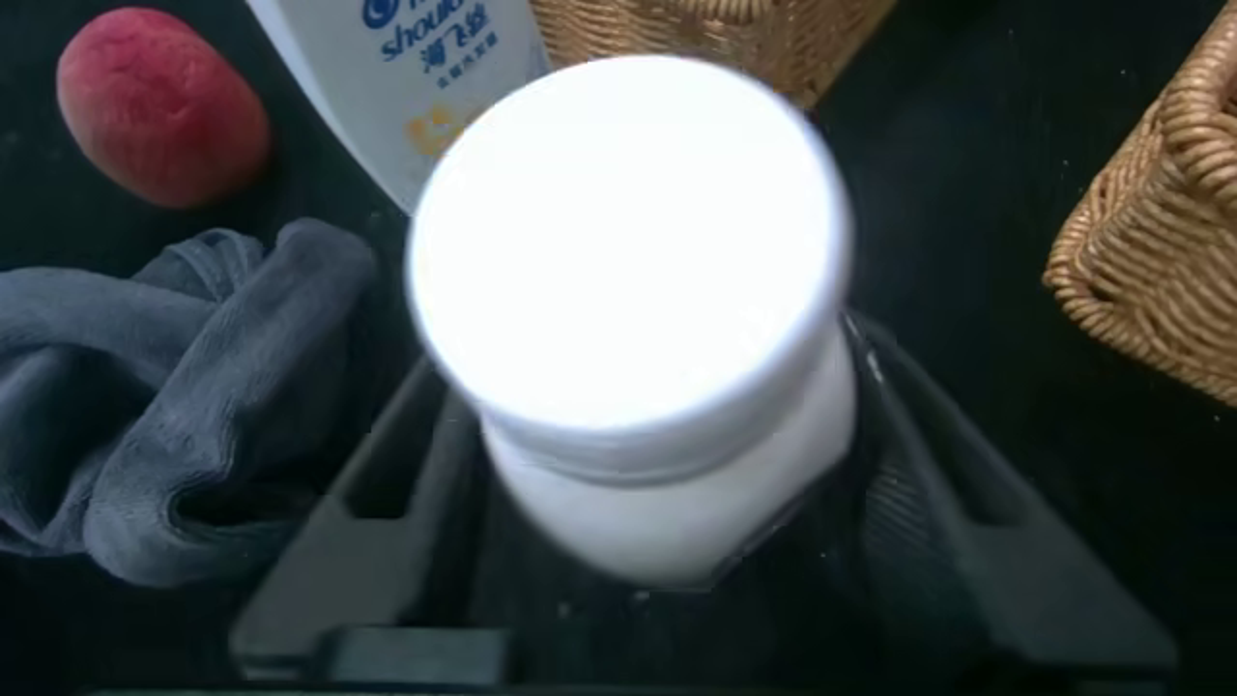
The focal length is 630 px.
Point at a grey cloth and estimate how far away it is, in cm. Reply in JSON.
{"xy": [174, 368], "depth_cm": 18.4}
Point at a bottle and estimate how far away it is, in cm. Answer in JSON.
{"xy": [629, 260], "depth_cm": 7.1}
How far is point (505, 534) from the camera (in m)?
0.199
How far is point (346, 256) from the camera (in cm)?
20.6
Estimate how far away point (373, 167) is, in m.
0.162
